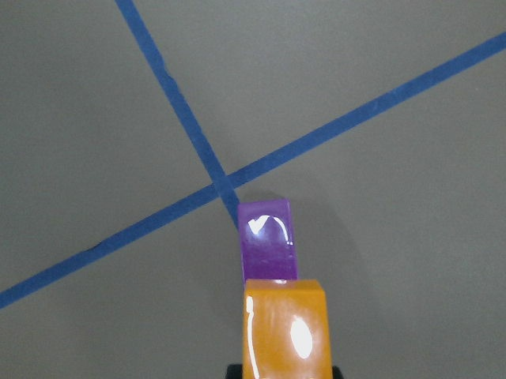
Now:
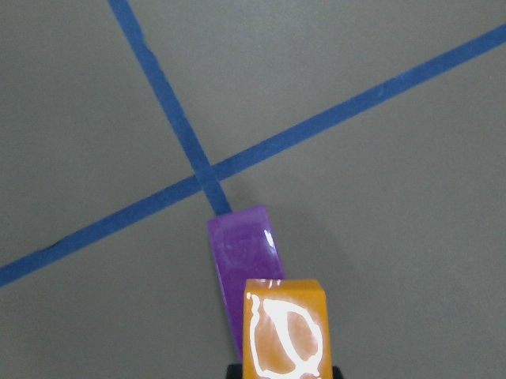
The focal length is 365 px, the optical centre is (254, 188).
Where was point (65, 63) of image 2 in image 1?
[99, 90]
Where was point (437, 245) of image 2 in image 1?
[428, 242]
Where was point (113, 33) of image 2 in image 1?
[139, 62]
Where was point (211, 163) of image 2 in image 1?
[226, 173]
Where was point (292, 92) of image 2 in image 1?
[295, 109]
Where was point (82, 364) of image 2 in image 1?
[123, 346]
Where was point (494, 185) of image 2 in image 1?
[480, 187]
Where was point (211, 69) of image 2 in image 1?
[224, 90]
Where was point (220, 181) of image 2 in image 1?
[234, 189]
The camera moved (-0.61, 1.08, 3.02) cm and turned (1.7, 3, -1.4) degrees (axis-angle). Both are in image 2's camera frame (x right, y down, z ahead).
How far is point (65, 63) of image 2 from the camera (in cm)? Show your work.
Match in image 1: (99, 90)
Lens distortion: small
With the camera's turn undone = (99, 90) rotated by (-1.7, -3, 1.4) degrees = (80, 95)
Disparity in y = 95 - 63 = 32 px
Pixels from centre = 95 - 188 = -93 px
Depth = (focal length · move down - pixels from centre · move ahead) / disparity = (365 · 1.08 - (-93) · 3.02) / 32 = (394.2 - (-280.86)) / 32 = 675.06 / 32 = 21.1 cm
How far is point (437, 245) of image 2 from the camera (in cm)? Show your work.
Match in image 1: (428, 242)
Lens distortion: small
With the camera's turn undone = (428, 242) rotated by (-1.7, -3, 1.4) degrees = (404, 256)
Disparity in x = 404 - 437 = -33 px
Pixels from centre = 404 - 254 = 150 px
Depth = (focal length · move right - pixels from centre · move ahead) / disparity = (365 · (-0.61) - 150 · 3.02) / (-33) = (-222.65 - 453) / (-33) = -675.65 / (-33) = 20.5 cm
